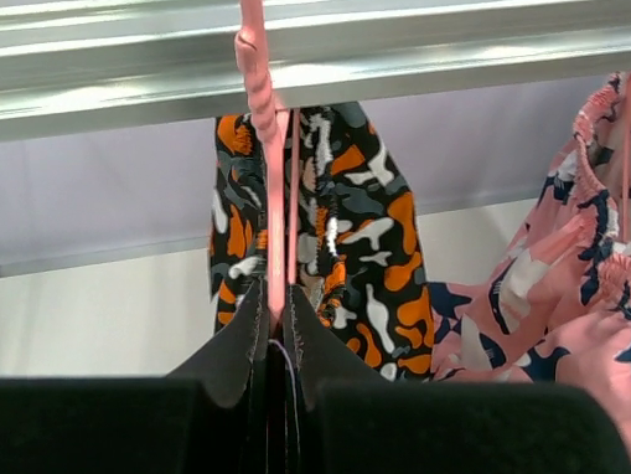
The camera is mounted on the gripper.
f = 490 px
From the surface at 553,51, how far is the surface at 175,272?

I'd say 22.7 inches.

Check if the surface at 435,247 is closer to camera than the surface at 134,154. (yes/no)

No

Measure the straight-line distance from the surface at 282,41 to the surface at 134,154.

Straight line: 18.2 inches.

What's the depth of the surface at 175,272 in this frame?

Looks like 26.2 inches.

